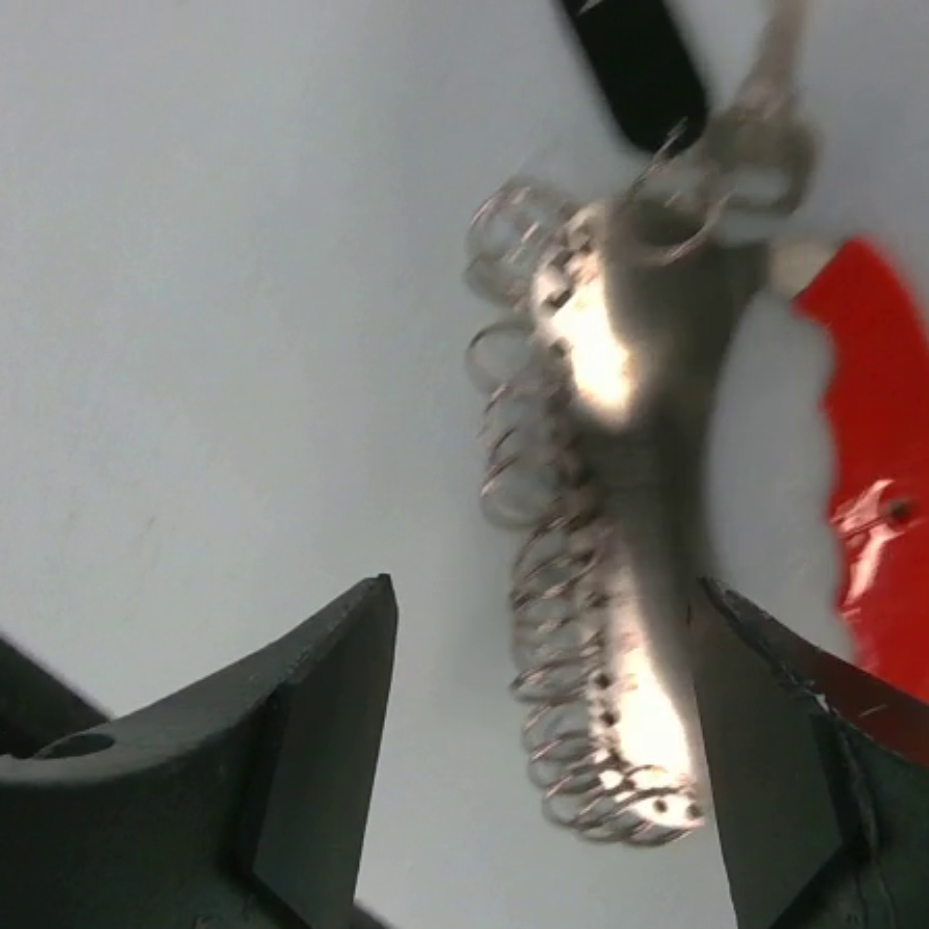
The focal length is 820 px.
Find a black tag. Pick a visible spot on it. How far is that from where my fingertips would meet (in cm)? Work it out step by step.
Where the fingertips would meet: pixel (541, 597), depth ≈ 14.9 cm
Black tag: pixel (636, 57), depth ≈ 17.5 cm
Forward = object depth − fingertip depth = 17.5 − 14.9 = 2.6 cm
Right of the fingertips ≈ 2.1 cm
Down from the fingertips ≈ -11.4 cm
Distance = √(forward² + right² + down²) = √(2.6² + 2.1² + (-11.4)²) = 11.9 cm
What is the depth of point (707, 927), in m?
0.214
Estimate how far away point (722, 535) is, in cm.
19.3
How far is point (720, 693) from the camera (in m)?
0.124
